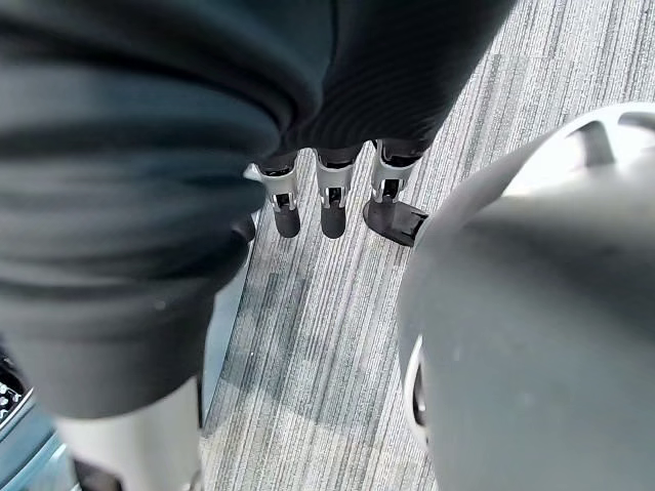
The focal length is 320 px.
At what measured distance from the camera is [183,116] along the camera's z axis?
5.2cm

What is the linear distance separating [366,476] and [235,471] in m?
0.258

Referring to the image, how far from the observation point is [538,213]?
10.6cm

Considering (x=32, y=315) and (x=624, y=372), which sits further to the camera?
(x=624, y=372)

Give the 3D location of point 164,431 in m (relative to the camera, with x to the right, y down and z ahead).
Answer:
(-0.043, 0.049, 0.082)

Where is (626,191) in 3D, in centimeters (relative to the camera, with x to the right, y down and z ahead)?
(8.8, -1.6, 9.9)

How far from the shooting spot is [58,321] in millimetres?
60

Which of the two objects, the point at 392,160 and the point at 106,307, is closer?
the point at 106,307

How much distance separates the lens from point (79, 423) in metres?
0.072

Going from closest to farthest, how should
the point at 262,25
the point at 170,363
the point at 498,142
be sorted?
the point at 262,25 → the point at 170,363 → the point at 498,142

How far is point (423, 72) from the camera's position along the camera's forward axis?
0.077 metres

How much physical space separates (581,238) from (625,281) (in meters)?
0.032

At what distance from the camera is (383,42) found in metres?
0.067

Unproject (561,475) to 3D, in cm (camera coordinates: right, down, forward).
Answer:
(6.2, 6.1, 8.5)

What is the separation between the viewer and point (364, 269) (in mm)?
559

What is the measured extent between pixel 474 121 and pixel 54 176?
61.9 cm

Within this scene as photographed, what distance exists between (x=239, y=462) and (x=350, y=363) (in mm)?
308

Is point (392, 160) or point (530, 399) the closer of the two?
point (530, 399)

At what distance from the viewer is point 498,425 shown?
0.344 feet

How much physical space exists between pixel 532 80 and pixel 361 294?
1.465ft

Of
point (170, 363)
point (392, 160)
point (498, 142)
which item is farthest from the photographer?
point (498, 142)

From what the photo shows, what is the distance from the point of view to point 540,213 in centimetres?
10.6

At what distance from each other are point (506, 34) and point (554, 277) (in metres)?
0.612
